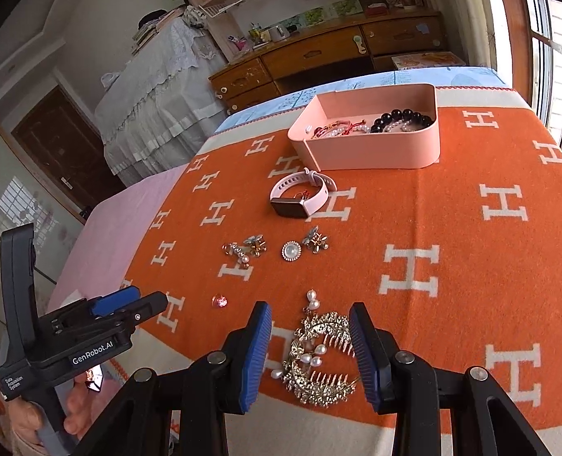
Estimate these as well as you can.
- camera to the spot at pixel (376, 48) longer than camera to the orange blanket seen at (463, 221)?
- yes
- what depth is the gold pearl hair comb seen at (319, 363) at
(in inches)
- Close to 6 in.
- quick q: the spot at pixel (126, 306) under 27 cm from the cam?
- yes
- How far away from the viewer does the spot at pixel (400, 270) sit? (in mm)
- 178 mm.
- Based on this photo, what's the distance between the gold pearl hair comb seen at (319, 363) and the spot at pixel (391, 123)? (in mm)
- The distance is about 294 mm.
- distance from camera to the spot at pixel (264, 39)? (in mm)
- It's about 1236 mm away.
